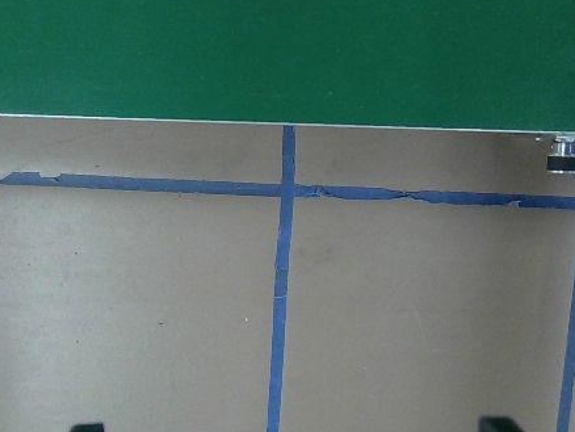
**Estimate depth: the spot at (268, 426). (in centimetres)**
48.8 cm

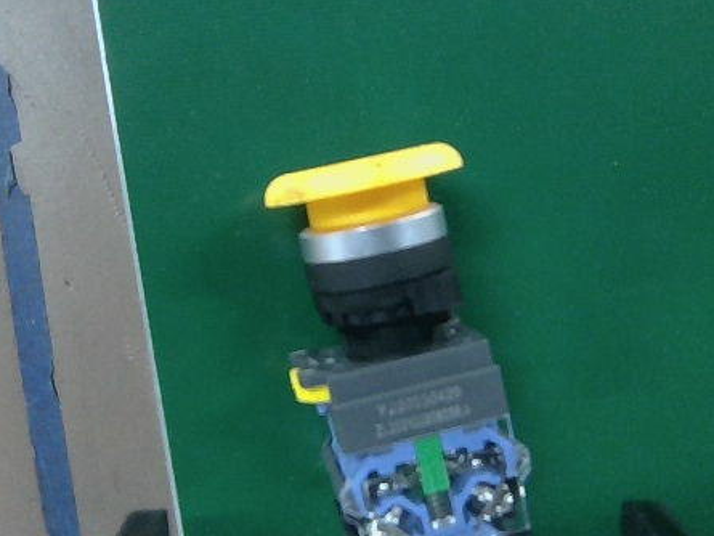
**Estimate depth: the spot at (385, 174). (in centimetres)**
13.7 cm

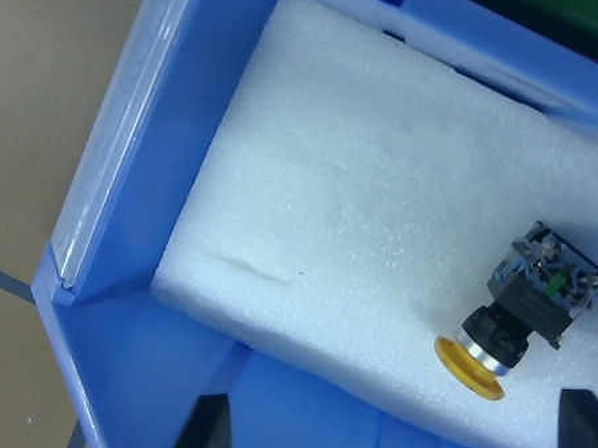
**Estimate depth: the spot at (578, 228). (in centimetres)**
27.8 cm

